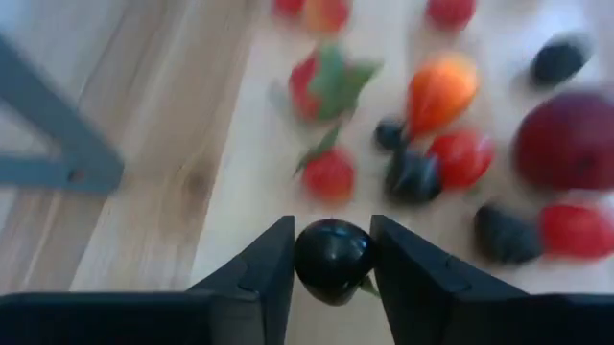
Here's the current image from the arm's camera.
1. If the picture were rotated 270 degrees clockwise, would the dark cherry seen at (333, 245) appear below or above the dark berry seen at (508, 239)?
below
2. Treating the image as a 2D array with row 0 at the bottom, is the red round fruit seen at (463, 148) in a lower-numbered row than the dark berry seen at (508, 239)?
no
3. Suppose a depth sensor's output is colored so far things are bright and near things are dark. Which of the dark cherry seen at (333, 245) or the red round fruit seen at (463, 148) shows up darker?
the dark cherry
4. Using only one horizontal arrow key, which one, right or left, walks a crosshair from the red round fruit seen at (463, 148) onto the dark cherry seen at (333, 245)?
left
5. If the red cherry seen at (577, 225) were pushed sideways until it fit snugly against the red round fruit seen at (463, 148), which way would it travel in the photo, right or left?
left
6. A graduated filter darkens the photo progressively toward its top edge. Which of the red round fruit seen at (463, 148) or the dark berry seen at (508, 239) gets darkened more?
the red round fruit
